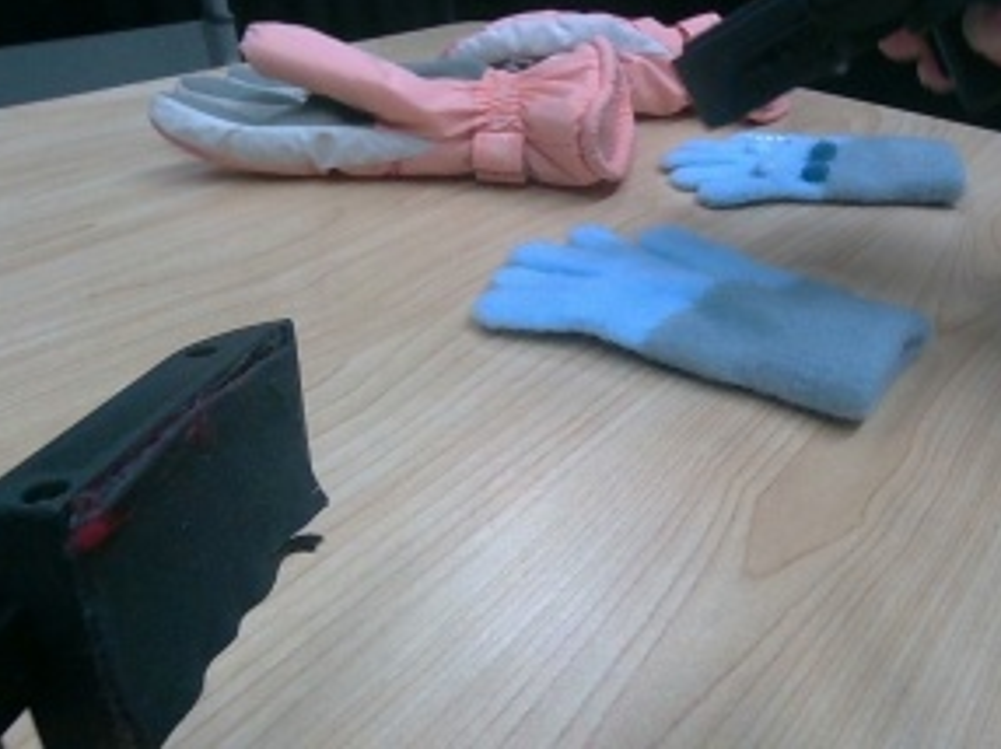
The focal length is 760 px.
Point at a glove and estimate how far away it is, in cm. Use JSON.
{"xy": [754, 166], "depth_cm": 35.0}
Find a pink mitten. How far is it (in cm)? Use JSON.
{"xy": [519, 40], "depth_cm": 38.7}
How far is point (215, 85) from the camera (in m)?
0.337
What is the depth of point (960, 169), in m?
0.343
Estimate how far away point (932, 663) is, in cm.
14.7
